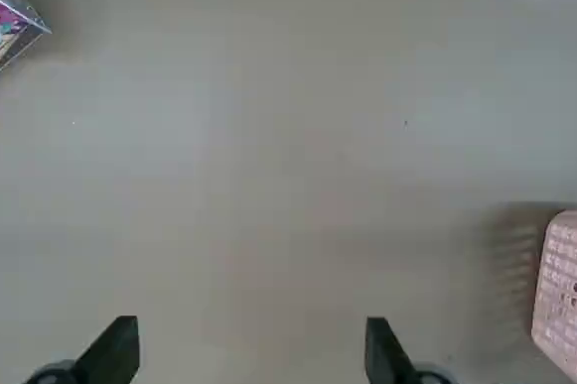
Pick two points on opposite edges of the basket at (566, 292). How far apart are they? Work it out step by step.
True size ≈ 22.8 cm
Edge pixels: (560, 212), (560, 368)
Size in pixels = 368 − 212 = 156 px
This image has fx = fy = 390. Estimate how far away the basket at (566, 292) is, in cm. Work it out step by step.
Distance = focal length × true size / size in pixels = 390 × 22.8 / 156 = 57.0 cm
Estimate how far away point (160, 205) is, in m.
0.603
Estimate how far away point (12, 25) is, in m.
0.515
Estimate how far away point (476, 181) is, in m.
0.595
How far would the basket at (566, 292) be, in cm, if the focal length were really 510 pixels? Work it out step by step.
Distance = focal length × true size / size in pixels = 510 × 22.8 / 156 = 74.5 cm
